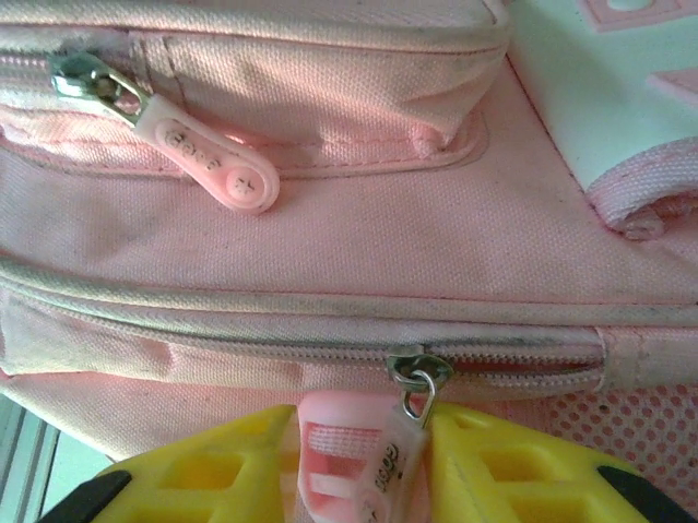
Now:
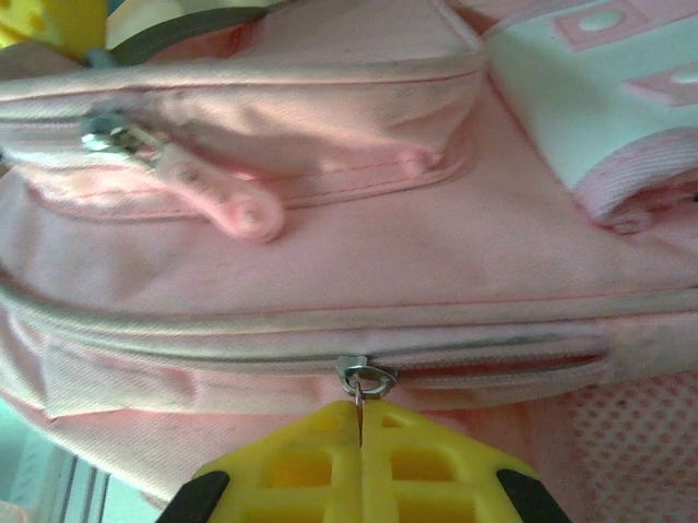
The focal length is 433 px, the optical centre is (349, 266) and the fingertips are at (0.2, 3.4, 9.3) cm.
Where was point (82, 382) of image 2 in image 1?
[46, 341]
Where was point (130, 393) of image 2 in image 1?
[99, 357]
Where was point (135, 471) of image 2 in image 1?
[100, 435]
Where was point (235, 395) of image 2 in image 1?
[213, 368]
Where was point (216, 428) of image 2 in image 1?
[191, 398]
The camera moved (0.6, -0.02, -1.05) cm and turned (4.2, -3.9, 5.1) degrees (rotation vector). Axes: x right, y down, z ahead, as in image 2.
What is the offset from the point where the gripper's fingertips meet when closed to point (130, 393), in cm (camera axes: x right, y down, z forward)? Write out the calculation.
In image 1: (99, 357)
Lens distortion: small
Without the rotation = (99, 357) rotated by (-4.2, 3.9, -5.1) degrees = (143, 407)
Parallax in y = 407 - 393 = 14 px
Pixels from centre = 407 - 266 = 141 px
Depth = (focal length * move down - pixels from centre * move ahead) / parallax = (433 * (-0.02) - 141 * (-1.05)) / 14 = (-8.66 - (-148.05)) / 14 = 139.39 / 14 = 10.0 cm
Right of the camera = (x - centre x) * depth / focal length = (130 - 349) * 10.0 / 433 = -5.1 cm
Down from the camera = (y - centre y) * depth / focal length = (393 - 266) * 10.0 / 433 = 2.9 cm
From the fingertips = (right, down, depth) - fingertips = (-5.1, 2.9, 10.0) - (0.2, 3.4, 9.3) = (-5.3, -0.5, 0.7) cm
Between the fingers? no
